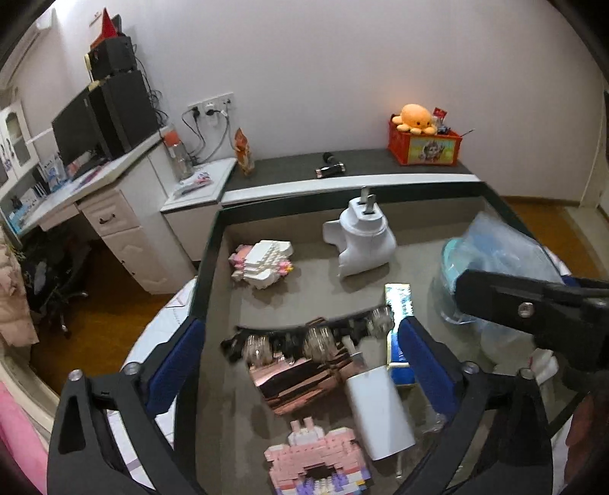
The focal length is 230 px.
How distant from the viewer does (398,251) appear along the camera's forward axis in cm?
21.1

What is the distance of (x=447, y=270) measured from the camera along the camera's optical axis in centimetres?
14.9

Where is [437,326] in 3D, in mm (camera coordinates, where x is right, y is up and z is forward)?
(108, -59, 153)

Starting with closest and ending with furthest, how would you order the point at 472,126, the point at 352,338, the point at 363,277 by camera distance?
the point at 352,338, the point at 363,277, the point at 472,126

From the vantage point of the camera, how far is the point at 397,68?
79.1cm

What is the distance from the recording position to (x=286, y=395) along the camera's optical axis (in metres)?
0.11

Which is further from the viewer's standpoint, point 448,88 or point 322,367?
point 448,88

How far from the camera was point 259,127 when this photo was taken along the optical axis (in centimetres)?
103.8

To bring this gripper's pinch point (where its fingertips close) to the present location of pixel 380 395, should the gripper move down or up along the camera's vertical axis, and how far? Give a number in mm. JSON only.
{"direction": "down", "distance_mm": 38}

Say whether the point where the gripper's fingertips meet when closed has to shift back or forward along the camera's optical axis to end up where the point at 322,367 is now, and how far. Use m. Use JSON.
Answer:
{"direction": "back", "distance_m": 0.018}

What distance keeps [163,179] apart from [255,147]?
19.36 inches

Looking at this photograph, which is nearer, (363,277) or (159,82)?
(363,277)

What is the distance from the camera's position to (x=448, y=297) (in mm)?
149

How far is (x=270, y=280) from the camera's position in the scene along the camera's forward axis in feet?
0.60

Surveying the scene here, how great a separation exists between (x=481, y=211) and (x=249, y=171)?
0.99m

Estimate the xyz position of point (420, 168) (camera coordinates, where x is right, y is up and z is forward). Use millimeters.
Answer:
(553, 376, 923)

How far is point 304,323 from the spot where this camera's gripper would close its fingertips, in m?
0.05

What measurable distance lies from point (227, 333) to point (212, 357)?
3.2cm

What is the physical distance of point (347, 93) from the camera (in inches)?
35.76

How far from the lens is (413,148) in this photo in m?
0.89

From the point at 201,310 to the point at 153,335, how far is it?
9.3 centimetres

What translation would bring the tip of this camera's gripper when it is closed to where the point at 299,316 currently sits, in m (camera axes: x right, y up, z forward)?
(0.001, -0.017, 0.049)

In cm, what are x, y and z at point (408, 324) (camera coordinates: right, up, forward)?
(4.9, -3.3, 9.3)

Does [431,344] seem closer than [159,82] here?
Yes

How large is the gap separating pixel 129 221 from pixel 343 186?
0.87 m

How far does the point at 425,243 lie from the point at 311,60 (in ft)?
3.38

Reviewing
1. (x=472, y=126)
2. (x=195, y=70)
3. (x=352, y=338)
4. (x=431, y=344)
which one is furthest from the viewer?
(x=472, y=126)
